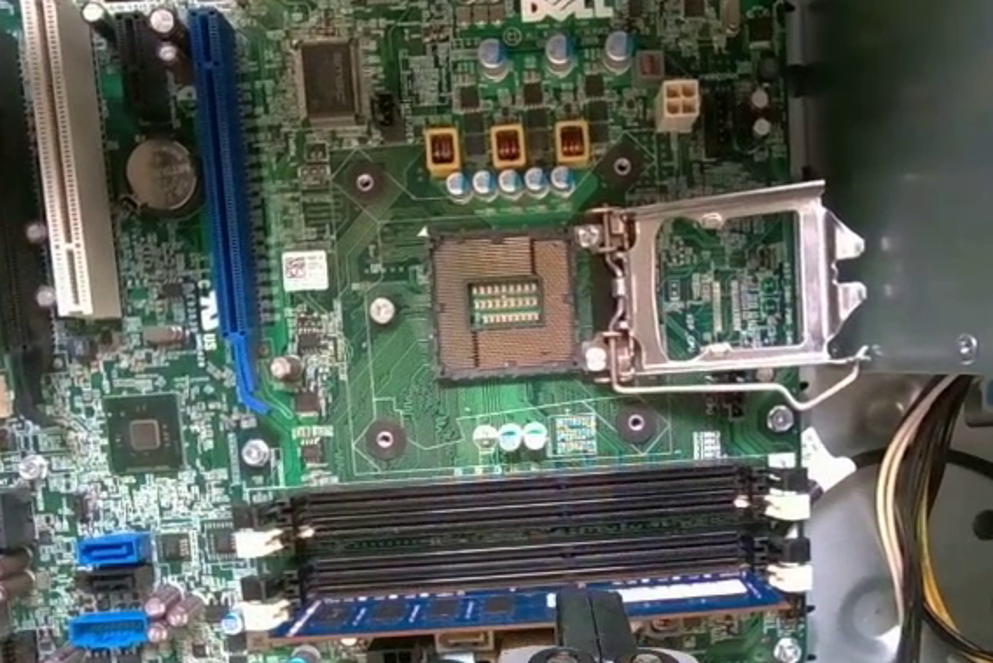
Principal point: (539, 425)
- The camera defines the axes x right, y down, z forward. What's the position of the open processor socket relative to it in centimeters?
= (-1.0, -3.6, 20.3)
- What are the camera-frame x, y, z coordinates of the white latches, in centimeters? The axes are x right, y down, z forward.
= (7.0, 4.3, 19.4)
